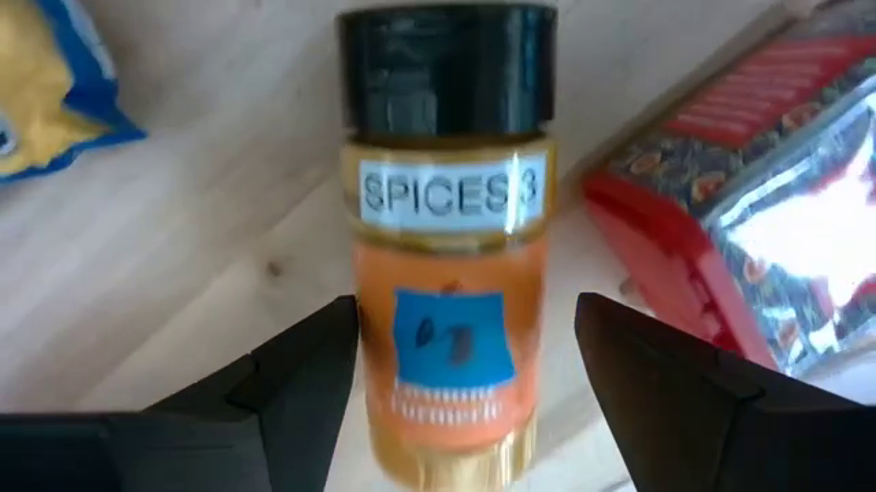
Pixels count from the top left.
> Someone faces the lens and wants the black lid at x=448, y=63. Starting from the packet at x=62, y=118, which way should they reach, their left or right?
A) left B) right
A) left
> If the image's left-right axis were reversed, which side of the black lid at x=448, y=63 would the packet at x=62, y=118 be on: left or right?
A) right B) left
A) right
